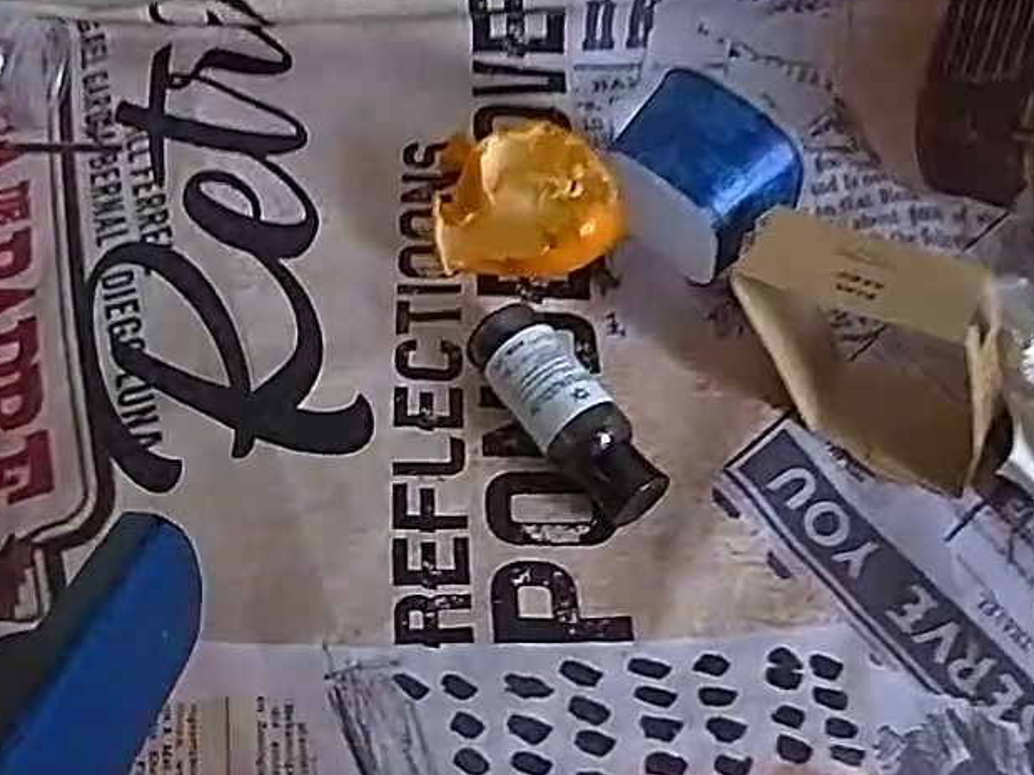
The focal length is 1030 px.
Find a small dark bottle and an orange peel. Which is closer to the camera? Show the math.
Small dark bottle: pixel (568, 406), depth ~ 29.0 cm
Orange peel: pixel (527, 206), depth ~ 32.7 cm
Comparison: 29.0 < 32.7
Answer: small dark bottle
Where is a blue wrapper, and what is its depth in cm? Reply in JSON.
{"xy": [710, 164], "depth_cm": 32.4}
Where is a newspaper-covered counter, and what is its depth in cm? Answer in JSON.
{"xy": [318, 765], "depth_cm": 22.9}
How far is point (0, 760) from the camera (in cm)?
6.5
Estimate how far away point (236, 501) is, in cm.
27.6
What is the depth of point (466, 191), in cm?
33.2
